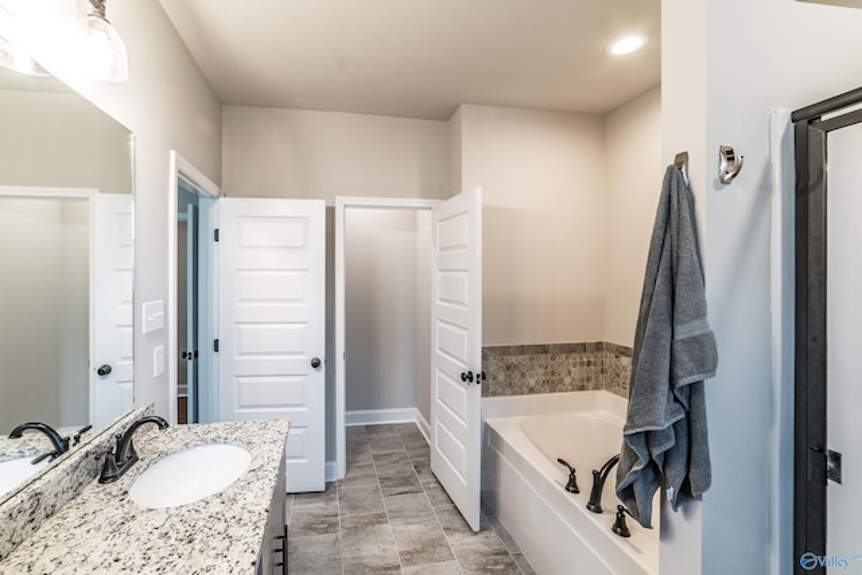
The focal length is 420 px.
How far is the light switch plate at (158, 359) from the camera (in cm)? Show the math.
Endpoints: (159, 345), (158, 375)
True size ≈ 13.2 cm
Apparent size = √((159 - 158)² + (375 - 345)²) = 30 px
Depth = focal length × true size / apparent size = 420 × 13.2 / 30 = 184.8 cm
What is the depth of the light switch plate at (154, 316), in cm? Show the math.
Endpoints: (153, 301), (153, 331)
True size ≈ 12.9 cm
Apparent size = 331 - 301 = 30 px
Depth = focal length × true size / apparent size = 420 × 12.9 / 30 = 180.6 cm
